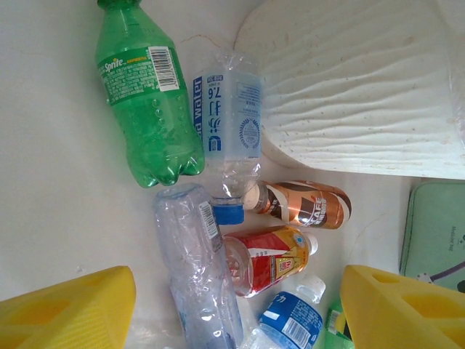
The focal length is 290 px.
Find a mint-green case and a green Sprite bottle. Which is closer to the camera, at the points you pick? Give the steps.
Mint-green case: pixel (436, 233), depth ≈ 61.0 cm
Green Sprite bottle: pixel (149, 109), depth ≈ 20.3 cm
Compare the depths: 20.3 < 61.0
Answer: green Sprite bottle
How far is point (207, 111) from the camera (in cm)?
25.7
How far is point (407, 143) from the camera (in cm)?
21.5
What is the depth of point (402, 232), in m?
0.647
